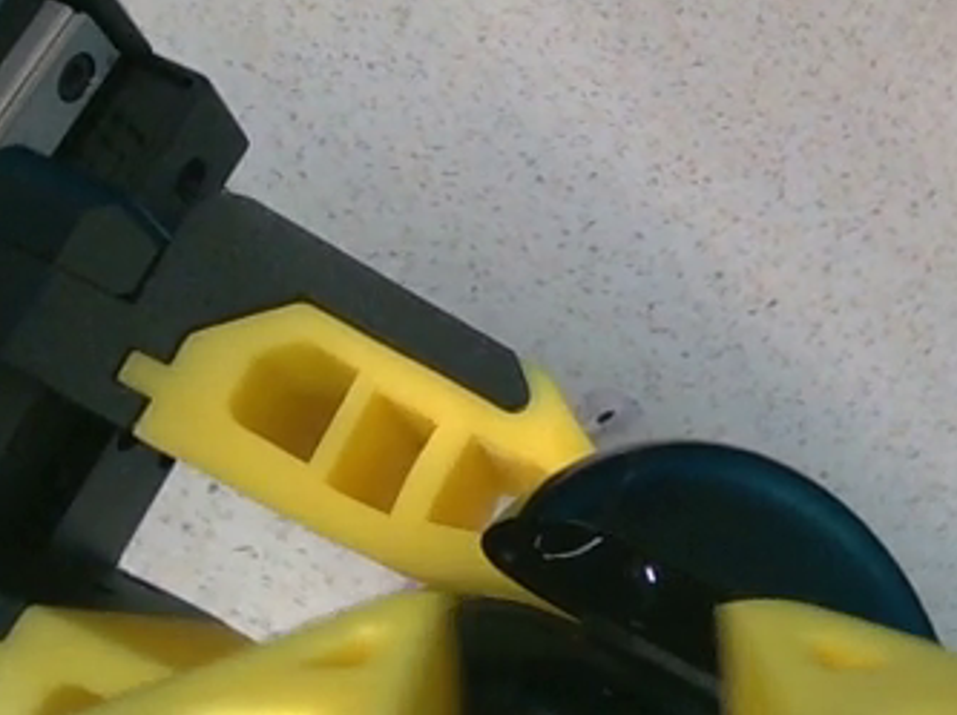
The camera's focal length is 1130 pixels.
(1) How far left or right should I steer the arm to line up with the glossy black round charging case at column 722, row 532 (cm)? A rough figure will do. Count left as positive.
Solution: -1
